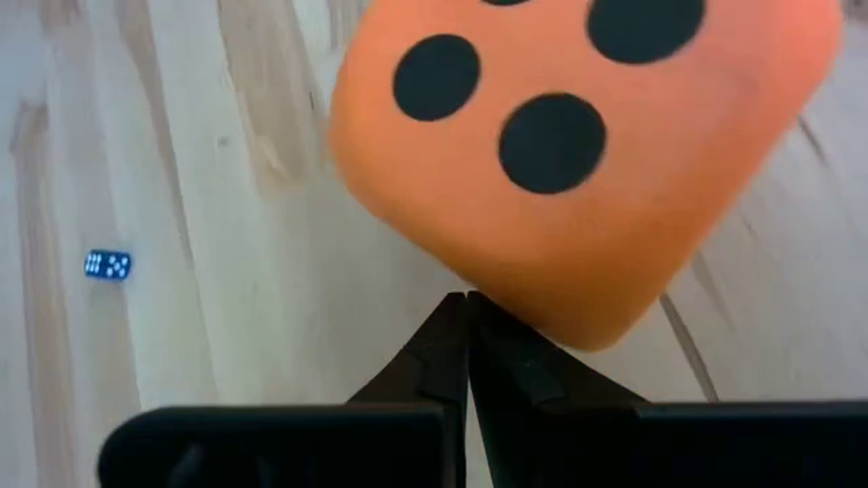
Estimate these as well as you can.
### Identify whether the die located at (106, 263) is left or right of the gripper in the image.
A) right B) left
B) left

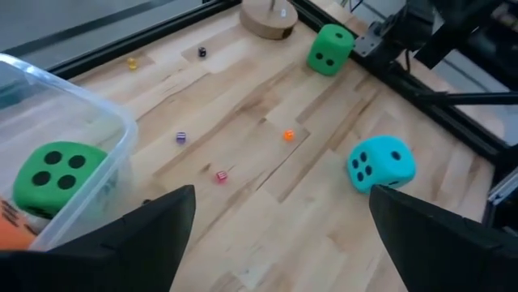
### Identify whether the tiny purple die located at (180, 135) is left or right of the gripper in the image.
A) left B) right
A) left

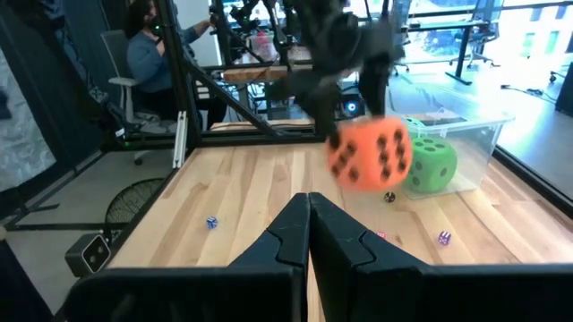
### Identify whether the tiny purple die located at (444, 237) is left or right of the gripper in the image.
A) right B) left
A) right

